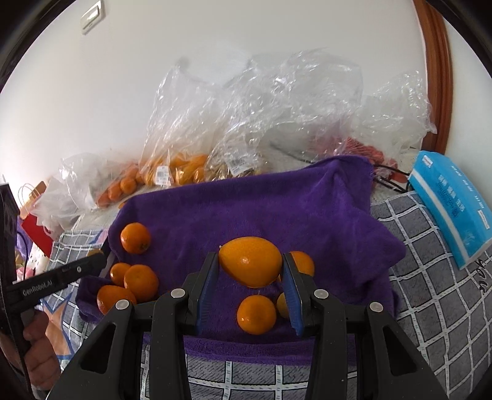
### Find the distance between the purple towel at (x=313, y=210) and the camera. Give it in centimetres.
22.1 cm

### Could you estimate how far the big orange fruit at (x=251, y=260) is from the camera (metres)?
0.102 m

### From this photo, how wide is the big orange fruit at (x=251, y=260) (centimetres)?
3.5 cm

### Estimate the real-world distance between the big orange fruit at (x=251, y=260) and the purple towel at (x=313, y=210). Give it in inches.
5.7 in

